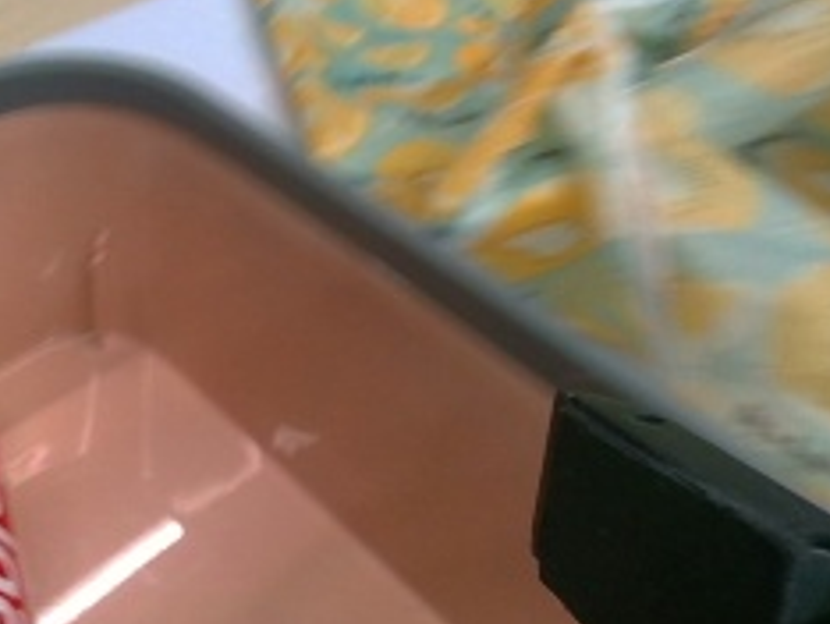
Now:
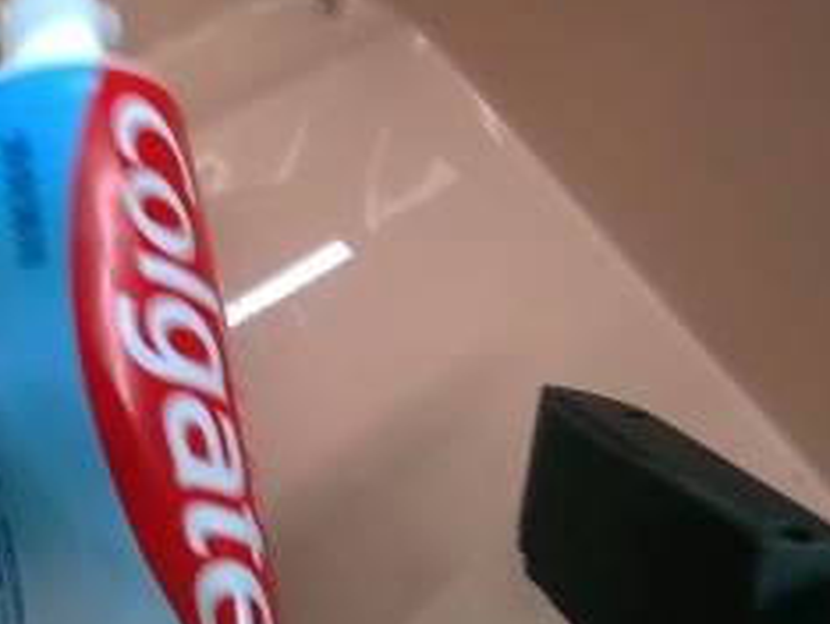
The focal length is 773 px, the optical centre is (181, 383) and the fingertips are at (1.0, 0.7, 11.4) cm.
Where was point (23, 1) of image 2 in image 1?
out of view
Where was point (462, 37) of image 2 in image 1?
[178, 354]
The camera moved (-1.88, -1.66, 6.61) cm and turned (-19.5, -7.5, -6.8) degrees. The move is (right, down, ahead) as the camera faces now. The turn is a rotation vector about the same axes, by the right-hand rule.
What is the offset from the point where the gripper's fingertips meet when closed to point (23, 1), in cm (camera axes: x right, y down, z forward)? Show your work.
Same point in image 1: out of view, so can't triangulate
Depth by eye ≈ 12.3 cm
Right of the camera = (x - centre x) · depth / focal length = (23 - 181) · 12.3 / 773 = -2.5 cm
Down from the camera = (y - centre y) · depth / focal length = (1 - 383) · 12.3 / 773 = -6.1 cm
From the fingertips = (right, down, depth) - fingertips = (-2.5, -6.1, 12.3) - (1.0, 0.7, 11.4) = (-3.5, -6.8, 0.9) cm
Between the fingers? no
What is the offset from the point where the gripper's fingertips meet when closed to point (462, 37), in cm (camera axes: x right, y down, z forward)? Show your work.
Same point in image 1: (178, 354)
Lens distortion: small
Without the rotation = (178, 354) rotated by (19.5, 7.5, 6.8) degrees = (305, 81)
Parallax in x = 305 - 462 = -157 px
Pixels from centre = 305 - 181 = 124 px
Depth = (focal length · move right - pixels from centre · move ahead) / parallax = (773 · (-1.88) - 124 · 6.61) / (-157) = (-1453.24 - 819.64) / (-157) = -2272.88 / (-157) = 14.5 cm
Right of the camera = (x - centre x) · depth / focal length = (462 - 181) · 14.5 / 773 = 5.3 cm
Down from the camera = (y - centre y) · depth / focal length = (37 - 383) · 14.5 / 773 = -6.5 cm
From the fingertips = (right, down, depth) - fingertips = (5.3, -6.5, 14.5) - (1.0, 0.7, 11.4) = (4.3, -7.2, 3.1) cm
Between the fingers? no
